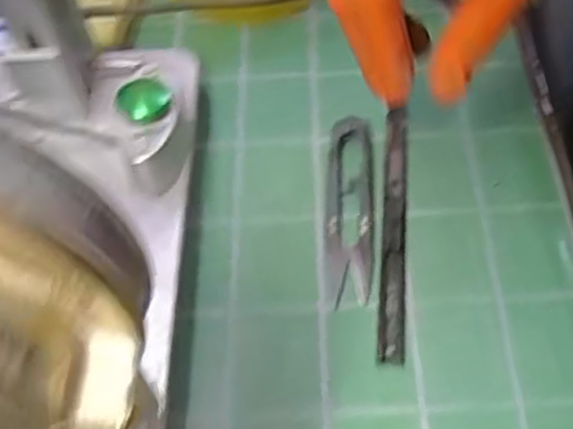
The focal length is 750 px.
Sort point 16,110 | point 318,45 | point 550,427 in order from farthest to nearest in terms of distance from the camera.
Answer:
point 318,45 → point 16,110 → point 550,427

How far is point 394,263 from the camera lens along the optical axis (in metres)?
0.330

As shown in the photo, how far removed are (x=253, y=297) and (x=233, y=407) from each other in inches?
2.00

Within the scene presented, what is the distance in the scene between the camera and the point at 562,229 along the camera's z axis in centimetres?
33.6

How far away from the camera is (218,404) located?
30.2 centimetres

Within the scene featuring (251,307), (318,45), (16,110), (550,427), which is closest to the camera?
(550,427)

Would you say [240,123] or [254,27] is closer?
[240,123]

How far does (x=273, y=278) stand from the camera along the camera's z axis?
1.102ft

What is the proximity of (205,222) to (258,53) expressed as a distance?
0.118 m

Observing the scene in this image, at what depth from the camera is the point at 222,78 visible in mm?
416

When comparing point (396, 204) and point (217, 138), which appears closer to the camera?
point (396, 204)

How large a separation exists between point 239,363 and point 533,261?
5.38 inches

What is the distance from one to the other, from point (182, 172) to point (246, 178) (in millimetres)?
36

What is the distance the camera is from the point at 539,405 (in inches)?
11.41

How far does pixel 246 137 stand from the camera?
15.20 inches

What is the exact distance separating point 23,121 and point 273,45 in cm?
14.2

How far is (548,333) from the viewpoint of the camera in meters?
0.309

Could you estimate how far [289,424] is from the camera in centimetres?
29.6

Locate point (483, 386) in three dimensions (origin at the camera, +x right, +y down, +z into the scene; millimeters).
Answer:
(80, 69, 298)

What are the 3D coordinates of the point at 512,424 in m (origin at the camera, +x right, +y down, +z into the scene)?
(0.088, 0.082, 0.288)

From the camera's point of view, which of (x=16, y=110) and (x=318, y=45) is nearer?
(x=16, y=110)

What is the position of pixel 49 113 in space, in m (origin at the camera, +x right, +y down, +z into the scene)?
(-0.112, -0.048, 0.369)

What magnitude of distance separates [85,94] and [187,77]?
1.97 inches
